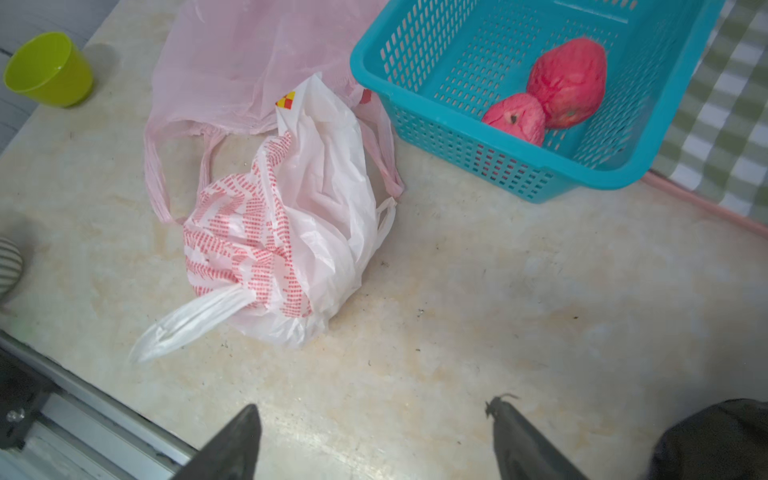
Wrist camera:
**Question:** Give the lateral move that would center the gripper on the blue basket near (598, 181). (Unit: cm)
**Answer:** Should be 15 cm right.

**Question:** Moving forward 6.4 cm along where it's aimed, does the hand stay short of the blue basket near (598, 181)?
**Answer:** Yep.

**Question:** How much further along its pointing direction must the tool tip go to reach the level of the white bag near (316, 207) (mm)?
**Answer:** The white bag near (316, 207) is 149 mm ahead.

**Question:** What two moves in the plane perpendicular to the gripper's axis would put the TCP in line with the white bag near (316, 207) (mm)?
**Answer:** It's 53 mm left and 21 mm up in the gripper's frame.

